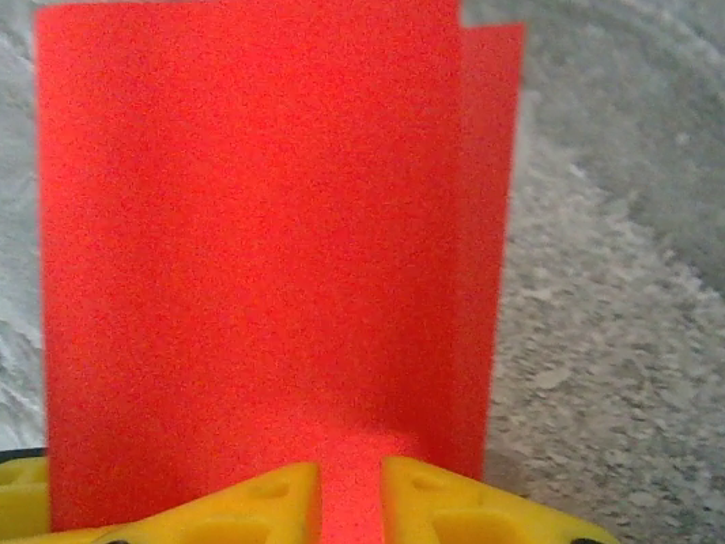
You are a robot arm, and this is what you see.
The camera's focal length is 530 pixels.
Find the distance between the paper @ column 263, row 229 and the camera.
10.1 centimetres
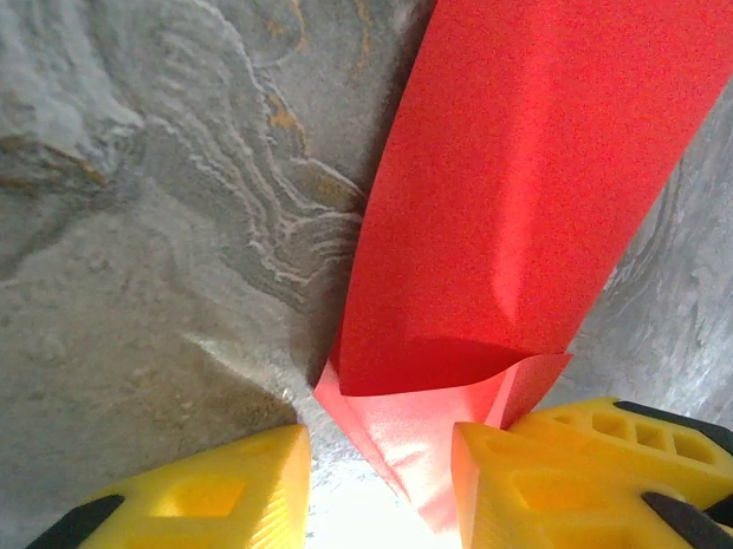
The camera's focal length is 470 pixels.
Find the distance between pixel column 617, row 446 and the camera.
13.1 centimetres
